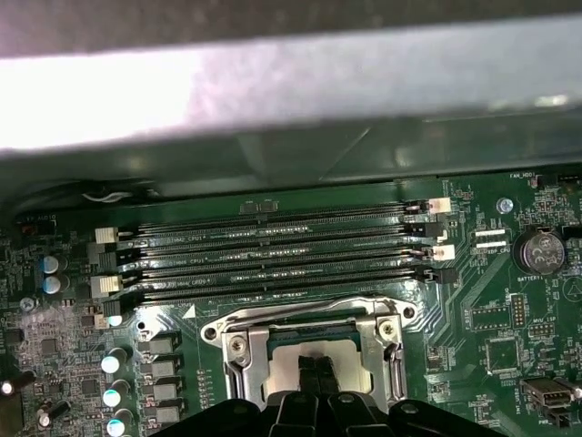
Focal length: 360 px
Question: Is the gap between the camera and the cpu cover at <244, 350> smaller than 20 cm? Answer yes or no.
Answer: Yes

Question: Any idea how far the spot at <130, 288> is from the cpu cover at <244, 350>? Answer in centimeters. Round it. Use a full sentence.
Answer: The direct distance between the spot at <130, 288> and the cpu cover at <244, 350> works out to 6 cm.

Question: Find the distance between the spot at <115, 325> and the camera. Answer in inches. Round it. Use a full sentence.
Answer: In this image, the depth of the spot at <115, 325> is roughly 7 in.

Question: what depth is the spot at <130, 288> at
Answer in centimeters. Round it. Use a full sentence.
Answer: In this image, the depth of the spot at <130, 288> is roughly 16 cm.

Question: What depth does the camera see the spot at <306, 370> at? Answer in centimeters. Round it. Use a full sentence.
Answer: In camera coordinates, the spot at <306, 370> has a depth of 15 cm.

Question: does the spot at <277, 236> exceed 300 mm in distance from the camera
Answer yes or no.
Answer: No

